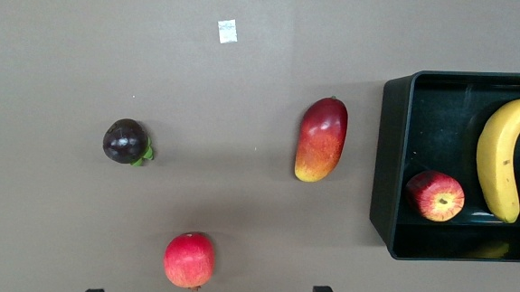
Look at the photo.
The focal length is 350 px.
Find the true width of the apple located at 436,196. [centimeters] 7.3 centimeters
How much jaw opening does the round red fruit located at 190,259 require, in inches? 3.0 inches
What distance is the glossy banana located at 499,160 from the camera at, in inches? 19.2 inches
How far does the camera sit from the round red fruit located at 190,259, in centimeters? 49.6 centimeters
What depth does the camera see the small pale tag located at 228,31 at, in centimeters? 48.2 centimeters
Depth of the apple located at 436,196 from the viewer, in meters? 0.473 meters
